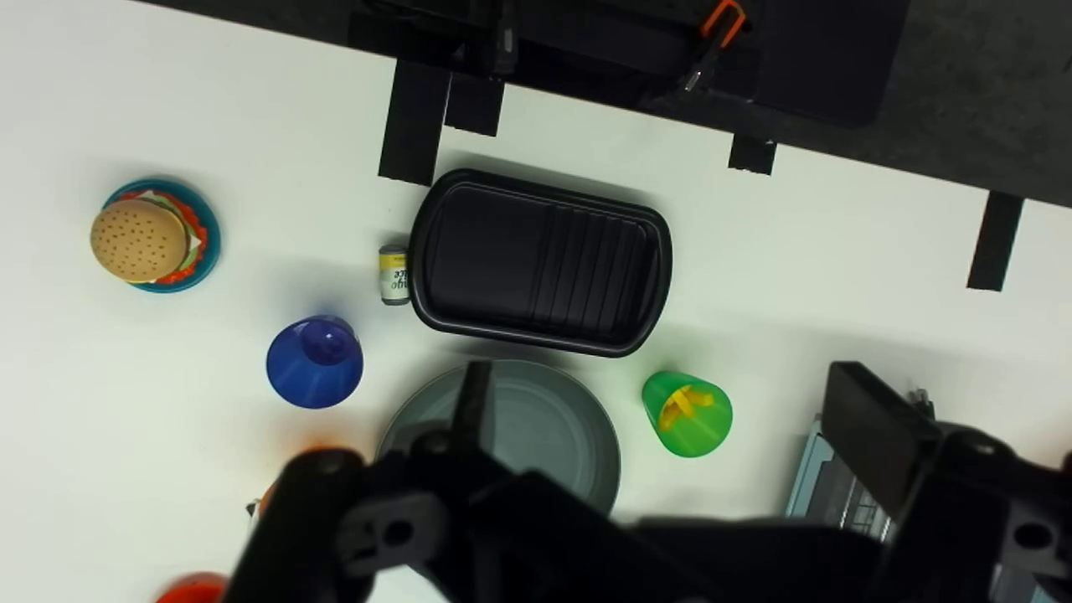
The width across the cup works out to 9.5 centimetres.
The distance between the camera and the fries comes out to 60.4 centimetres.
The vector from the black tray seen at (486, 251) to the plate seen at (548, 418) has a length of 18.8 centimetres.
The distance between the camera and the cup comes out to 59.8 centimetres.
The estimated distance from the fries seen at (684, 403) to the cup seen at (698, 433) is 3.1 centimetres.
